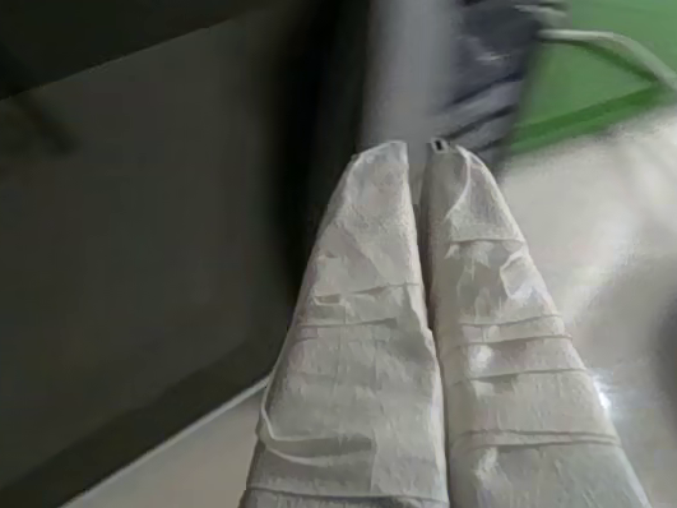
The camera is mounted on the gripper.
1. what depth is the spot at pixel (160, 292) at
~309 mm.
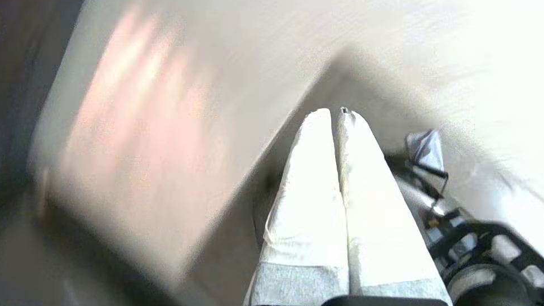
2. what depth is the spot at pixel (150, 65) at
~427 mm.
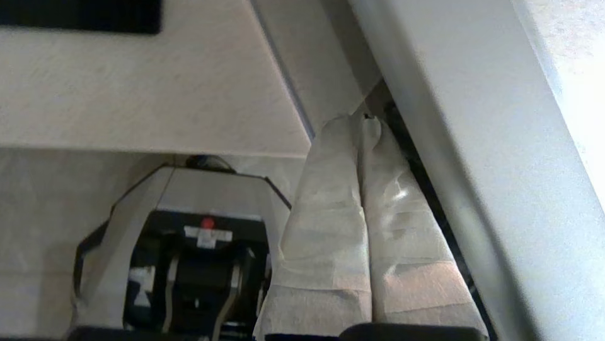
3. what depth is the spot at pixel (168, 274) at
~995 mm.
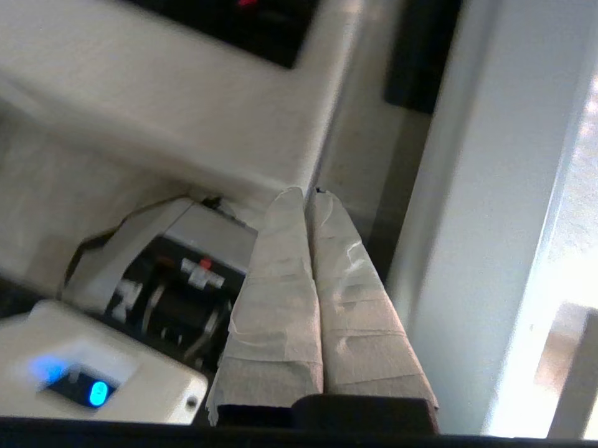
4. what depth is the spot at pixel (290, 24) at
~387 mm.
